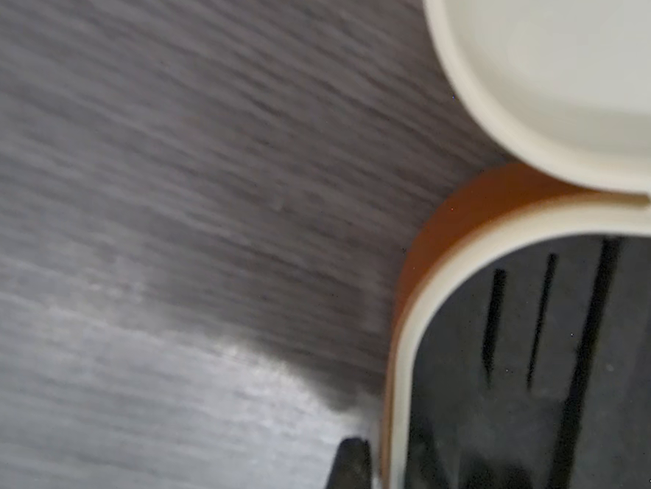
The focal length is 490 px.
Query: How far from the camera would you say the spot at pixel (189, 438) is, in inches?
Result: About 4.1 inches
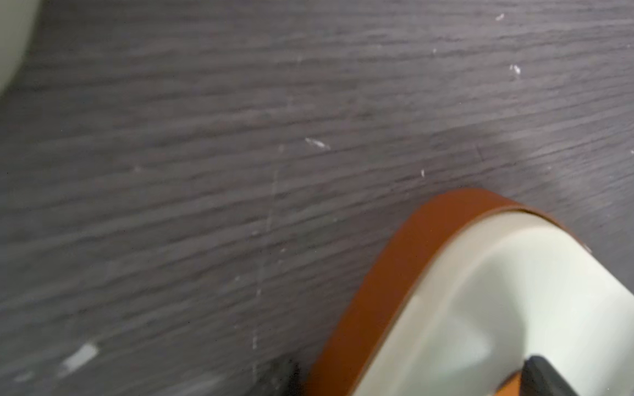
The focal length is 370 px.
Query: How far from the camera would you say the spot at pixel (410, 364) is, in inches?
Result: About 3.1 inches
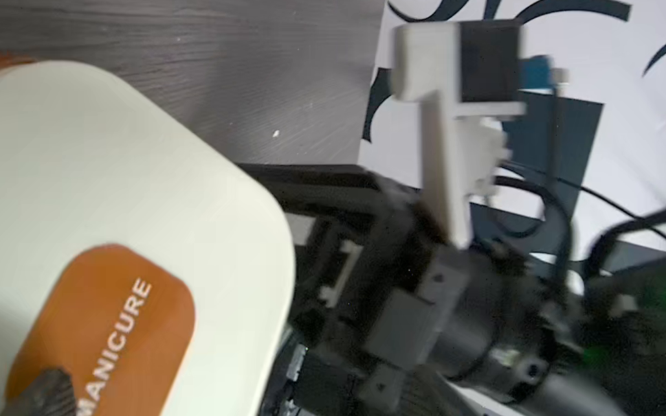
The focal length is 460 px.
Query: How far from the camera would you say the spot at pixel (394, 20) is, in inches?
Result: About 28.0 inches
